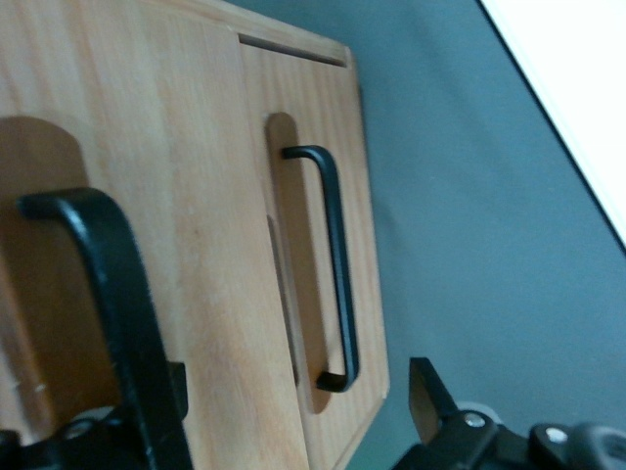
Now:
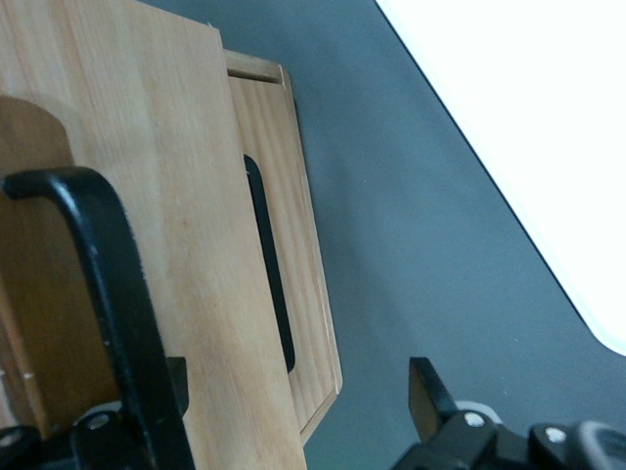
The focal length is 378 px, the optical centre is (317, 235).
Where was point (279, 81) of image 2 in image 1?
[345, 65]
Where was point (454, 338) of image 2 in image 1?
[520, 351]
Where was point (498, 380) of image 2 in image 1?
[568, 399]
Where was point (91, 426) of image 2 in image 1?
on the gripper
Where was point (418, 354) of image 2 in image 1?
[477, 365]
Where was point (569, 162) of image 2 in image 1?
out of view
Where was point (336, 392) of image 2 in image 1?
[384, 397]
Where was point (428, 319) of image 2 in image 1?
[493, 329]
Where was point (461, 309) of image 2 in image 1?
[531, 322]
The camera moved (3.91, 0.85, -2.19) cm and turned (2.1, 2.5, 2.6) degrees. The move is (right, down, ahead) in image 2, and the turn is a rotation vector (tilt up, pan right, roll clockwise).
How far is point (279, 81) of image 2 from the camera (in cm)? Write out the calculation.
Match in image 1: (345, 65)
Lens distortion: small
Without the rotation = (345, 65) rotated by (-2.1, -2.5, -2.6) degrees = (321, 81)
Parallax in x = 321 - 279 = 42 px
Pixels from centre = 321 - 317 = 4 px
Depth = (focal length · move right - pixels from centre · move ahead) / parallax = (378 · 3.91 - 4 · (-2.19)) / 42 = (1477.98 - (-8.76)) / 42 = 1486.74 / 42 = 35.4 cm
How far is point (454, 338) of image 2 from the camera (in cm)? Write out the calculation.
Match in image 1: (520, 351)
Lens distortion: small
Without the rotation = (520, 351) rotated by (-2.1, -2.5, -2.6) degrees = (507, 355)
Parallax in x = 507 - 454 = 53 px
Pixels from centre = 507 - 317 = 190 px
Depth = (focal length · move right - pixels from centre · move ahead) / parallax = (378 · 3.91 - 190 · (-2.19)) / 53 = (1477.98 - (-416.1)) / 53 = 1894.08 / 53 = 35.7 cm
